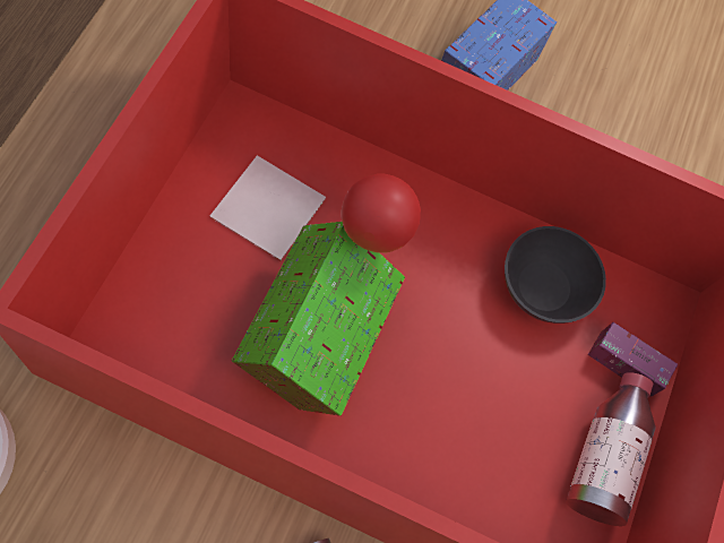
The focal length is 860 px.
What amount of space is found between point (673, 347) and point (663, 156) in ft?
0.776

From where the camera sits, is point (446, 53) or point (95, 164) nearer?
point (95, 164)

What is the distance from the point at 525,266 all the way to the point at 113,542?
495 mm

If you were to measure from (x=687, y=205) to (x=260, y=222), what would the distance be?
0.426m

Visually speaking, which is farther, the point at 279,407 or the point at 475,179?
the point at 475,179

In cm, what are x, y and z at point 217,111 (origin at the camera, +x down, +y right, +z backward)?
(-17.8, -16.1, -96.0)

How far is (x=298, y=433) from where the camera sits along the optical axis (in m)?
0.836

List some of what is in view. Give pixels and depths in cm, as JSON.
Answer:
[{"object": "box", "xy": [319, 319], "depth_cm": 78.4}, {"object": "bottle", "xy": [614, 454], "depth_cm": 81.0}, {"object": "tile", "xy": [267, 207], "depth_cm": 91.9}, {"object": "bowl", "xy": [554, 275], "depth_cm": 93.1}]

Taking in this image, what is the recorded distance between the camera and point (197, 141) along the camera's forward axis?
0.943 m

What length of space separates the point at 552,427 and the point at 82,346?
466mm

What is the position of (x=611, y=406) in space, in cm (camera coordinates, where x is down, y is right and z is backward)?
(13.1, 24.1, -83.7)

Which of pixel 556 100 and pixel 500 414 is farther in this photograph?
pixel 556 100

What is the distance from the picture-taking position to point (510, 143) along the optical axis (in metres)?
0.862

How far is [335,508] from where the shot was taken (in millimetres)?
759

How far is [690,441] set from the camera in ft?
2.611

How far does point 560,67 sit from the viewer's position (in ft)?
3.433

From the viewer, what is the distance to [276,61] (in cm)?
90.9

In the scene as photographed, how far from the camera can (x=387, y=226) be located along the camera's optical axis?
0.761 meters
